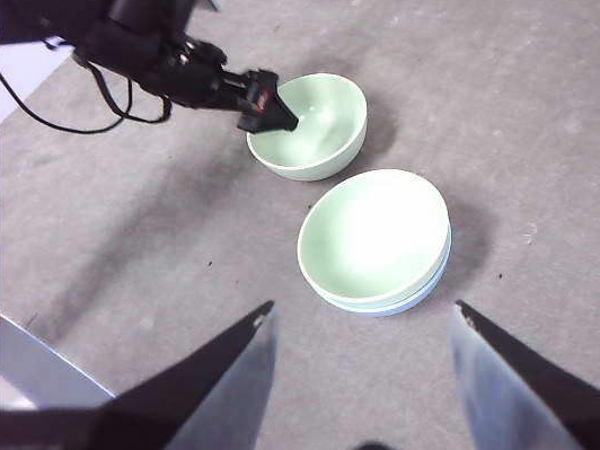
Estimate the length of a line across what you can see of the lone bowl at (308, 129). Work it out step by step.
Physical span ≈ 13.5 cm
Edges: (280, 176), (347, 77)
Span in pixels = √((347 - 280)² + (176 - 77)²) = 120 px
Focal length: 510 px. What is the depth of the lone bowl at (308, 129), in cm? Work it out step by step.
Distance = focal length · physical span / span in pixels = 510 · 13.5 / 120 = 57.4 cm
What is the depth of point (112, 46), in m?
0.404
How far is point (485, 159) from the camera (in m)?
0.526
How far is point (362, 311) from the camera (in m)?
0.417
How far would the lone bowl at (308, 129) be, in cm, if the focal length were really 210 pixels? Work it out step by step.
Distance = focal length · physical span / span in pixels = 210 · 13.5 / 120 = 23.6 cm
